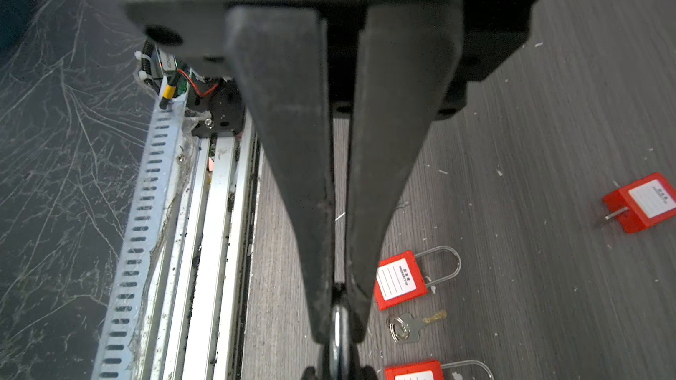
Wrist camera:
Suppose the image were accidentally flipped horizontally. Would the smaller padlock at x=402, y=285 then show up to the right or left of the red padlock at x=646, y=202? right
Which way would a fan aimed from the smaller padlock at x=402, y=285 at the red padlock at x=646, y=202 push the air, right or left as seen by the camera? right
